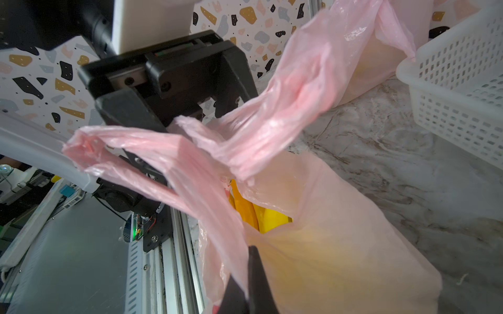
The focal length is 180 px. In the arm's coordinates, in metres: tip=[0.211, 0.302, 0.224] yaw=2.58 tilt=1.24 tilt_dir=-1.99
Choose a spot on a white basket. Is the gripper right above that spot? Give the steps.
White basket: pixel (453, 77)
Where the gripper would land: (248, 256)
Gap right in the picture ~ 0.306 m
Gap up in the picture ~ 0.267 m
Picture right, in the arm's axes = (cos(yaw), sin(yaw)) = (cos(2.58), sin(2.58)) = (-0.846, 0.533)
Picture up, in the arm's axes = (-sin(yaw), cos(yaw)) = (-0.533, -0.846)
Move = gap right * picture right + gap up * picture up = 0.306 * (-0.846, 0.533) + 0.267 * (-0.533, -0.846) = (-0.401, -0.063) m
Goal = tip + move = (0.211, 0.302) + (-0.401, -0.063) = (-0.190, 0.239) m
Distance to move = sqrt((-0.401)**2 + (-0.063)**2) = 0.406 m
Lined up (within 0.02 m)? 0.406 >= 0.02, so no
